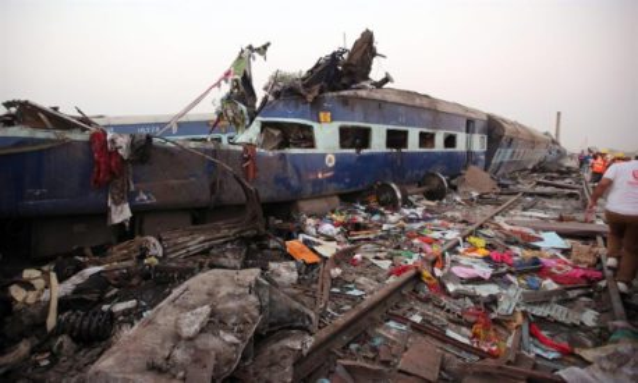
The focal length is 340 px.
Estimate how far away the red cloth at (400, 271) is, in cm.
486.3
